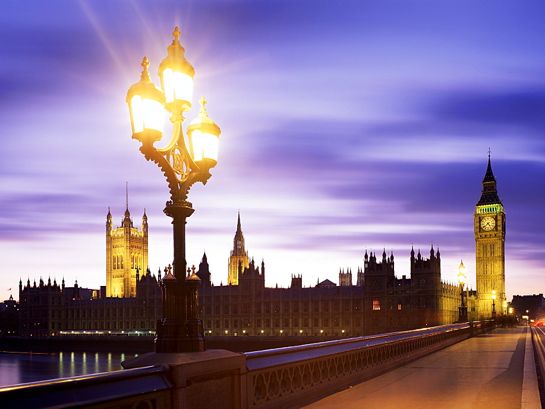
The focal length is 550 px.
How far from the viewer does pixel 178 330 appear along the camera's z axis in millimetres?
7974

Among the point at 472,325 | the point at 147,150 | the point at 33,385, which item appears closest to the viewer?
the point at 33,385

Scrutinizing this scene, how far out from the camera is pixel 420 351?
72.1 ft

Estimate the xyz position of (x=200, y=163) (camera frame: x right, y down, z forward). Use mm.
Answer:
(-1219, -700, 9326)

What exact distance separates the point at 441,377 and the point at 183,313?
9.10 metres

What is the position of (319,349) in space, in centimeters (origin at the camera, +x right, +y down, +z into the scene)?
(100, 309, 1176)

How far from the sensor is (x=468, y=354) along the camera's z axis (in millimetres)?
22233

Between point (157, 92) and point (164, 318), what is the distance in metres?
3.38

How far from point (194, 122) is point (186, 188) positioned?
4.49ft

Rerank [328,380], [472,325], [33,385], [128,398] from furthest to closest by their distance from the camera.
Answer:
[472,325]
[328,380]
[128,398]
[33,385]

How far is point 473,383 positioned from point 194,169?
9137 millimetres

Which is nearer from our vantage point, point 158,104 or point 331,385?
point 158,104

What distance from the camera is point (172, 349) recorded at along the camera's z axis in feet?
25.7

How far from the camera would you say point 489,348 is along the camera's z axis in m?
26.0

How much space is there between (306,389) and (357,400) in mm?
1040

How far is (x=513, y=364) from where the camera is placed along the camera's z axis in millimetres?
17858

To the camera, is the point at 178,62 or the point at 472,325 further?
the point at 472,325

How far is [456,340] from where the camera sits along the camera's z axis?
32.3 metres

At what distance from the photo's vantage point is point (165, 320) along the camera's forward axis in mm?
8099

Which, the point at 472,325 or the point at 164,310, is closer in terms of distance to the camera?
the point at 164,310

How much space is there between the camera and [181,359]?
7.15 m

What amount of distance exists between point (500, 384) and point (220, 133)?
9234 mm

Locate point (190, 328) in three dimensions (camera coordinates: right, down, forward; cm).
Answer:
(-121, 182, 810)
